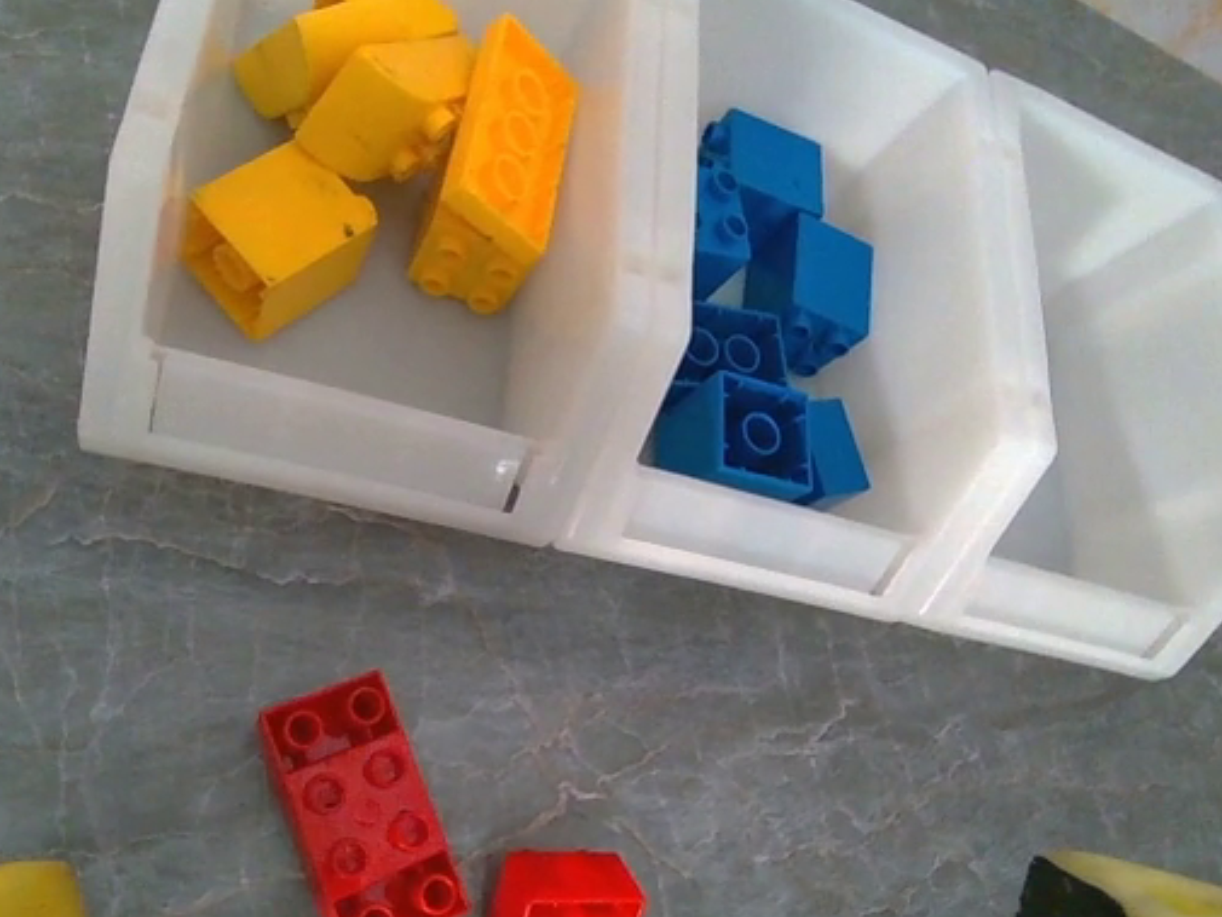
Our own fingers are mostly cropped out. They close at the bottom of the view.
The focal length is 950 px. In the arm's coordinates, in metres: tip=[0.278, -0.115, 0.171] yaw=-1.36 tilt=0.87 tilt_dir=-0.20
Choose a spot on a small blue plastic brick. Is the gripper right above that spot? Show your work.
Small blue plastic brick: at (734, 431)
Spot straight below the gripper: (271, 887)
Offset right in the image ≈ 0.114 m
Offset up in the image ≈ 0.124 m
Image right, in the arm's axes = (cos(yaw), sin(yaw)) = (cos(-1.36), sin(-1.36)) = (0.209, -0.978)
Image up, in the arm's axes = (-sin(yaw), cos(yaw)) = (0.978, 0.209)
Move = offset right * image right + offset up * image up = 0.114 * (0.209, -0.978) + 0.124 * (0.978, 0.209) = (0.145, -0.086) m
New position = tip + move = (0.278, -0.115) + (0.145, -0.086) = (0.423, -0.201) m
Distance to move = sqrt(0.145^2 + (-0.086)^2) = 0.169 m
Lined up (within 0.02 m)? 0.169 >= 0.02, so no
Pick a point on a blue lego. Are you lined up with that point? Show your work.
Blue lego: at (773, 163)
Spot straight below the gripper: (271, 887)
Offset right in the image ≈ 0.143 m
Offset up in the image ≈ 0.231 m
Image right, in the arm's axes = (cos(yaw), sin(yaw)) = (cos(-1.36), sin(-1.36)) = (0.209, -0.978)
Image up, in the arm's axes = (-sin(yaw), cos(yaw)) = (0.978, 0.209)
Move = offset right * image right + offset up * image up = 0.143 * (0.209, -0.978) + 0.231 * (0.978, 0.209) = (0.256, -0.092) m
New position = tip + move = (0.278, -0.115) + (0.256, -0.092) = (0.534, -0.207) m
Distance to move = sqrt(0.256^2 + (-0.092)^2) = 0.272 m
Lined up (within 0.02 m)? 0.272 >= 0.02, so no
